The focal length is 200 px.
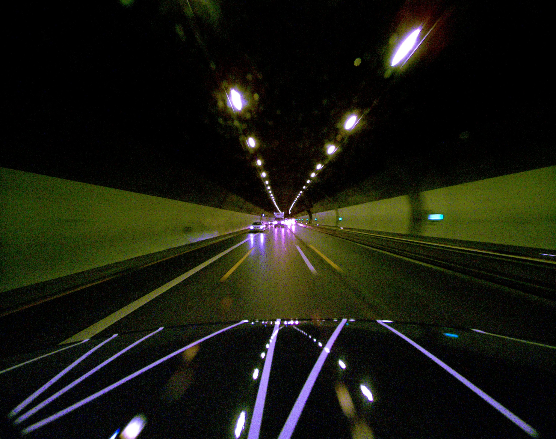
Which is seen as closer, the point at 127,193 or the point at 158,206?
the point at 127,193

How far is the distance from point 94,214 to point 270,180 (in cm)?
2348

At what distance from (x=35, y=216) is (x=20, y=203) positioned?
473mm

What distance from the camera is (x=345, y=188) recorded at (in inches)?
970

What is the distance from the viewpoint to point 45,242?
5687mm

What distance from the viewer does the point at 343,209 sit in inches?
1196

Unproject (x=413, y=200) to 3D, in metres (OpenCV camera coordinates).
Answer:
(9.96, -1.53, 14.45)

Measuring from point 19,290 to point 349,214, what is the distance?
29.0 metres

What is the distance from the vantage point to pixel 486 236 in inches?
367

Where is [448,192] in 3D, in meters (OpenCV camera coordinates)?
(9.81, -1.70, 11.29)

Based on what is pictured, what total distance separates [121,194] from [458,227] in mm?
16887

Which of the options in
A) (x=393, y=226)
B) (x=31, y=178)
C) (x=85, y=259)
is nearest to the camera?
(x=31, y=178)

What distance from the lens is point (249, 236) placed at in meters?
20.3

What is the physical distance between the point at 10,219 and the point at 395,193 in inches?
789

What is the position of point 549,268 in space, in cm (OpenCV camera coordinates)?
(796, 139, 576)

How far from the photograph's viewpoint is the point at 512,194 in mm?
8304

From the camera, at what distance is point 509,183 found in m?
8.31

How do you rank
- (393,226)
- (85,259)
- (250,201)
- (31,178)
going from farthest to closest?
(250,201)
(393,226)
(85,259)
(31,178)

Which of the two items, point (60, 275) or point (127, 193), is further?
point (127, 193)

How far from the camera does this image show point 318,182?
95.9 feet

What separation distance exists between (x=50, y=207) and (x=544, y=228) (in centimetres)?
1687

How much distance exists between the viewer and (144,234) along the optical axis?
982 centimetres

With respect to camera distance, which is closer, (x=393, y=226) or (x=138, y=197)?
(x=138, y=197)
